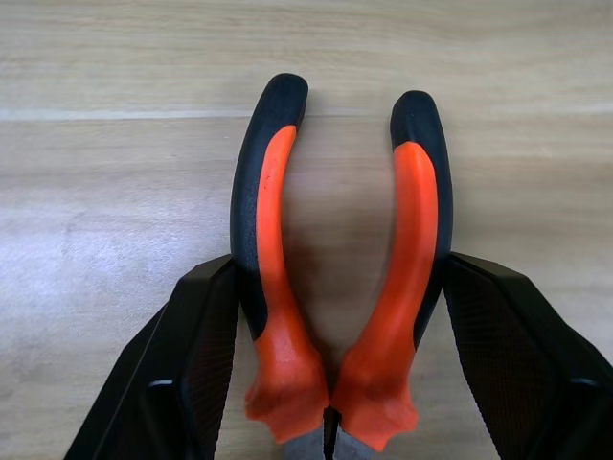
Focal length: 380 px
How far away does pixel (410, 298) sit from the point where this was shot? ~9 cm
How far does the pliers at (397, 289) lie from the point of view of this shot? ~9 cm
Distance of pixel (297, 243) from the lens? ~11 cm
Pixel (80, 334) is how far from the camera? ~10 cm
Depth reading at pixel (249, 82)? ~12 cm
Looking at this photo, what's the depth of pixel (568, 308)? ~12 cm
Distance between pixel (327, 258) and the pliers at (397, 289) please ~2 cm
